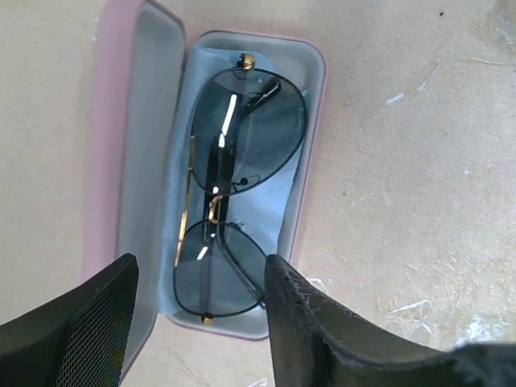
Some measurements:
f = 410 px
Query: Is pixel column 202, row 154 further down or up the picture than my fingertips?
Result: up
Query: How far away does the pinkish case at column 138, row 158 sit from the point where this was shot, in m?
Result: 0.162 meters
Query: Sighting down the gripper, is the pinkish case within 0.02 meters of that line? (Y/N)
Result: N
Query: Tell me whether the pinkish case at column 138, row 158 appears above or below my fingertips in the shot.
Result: above
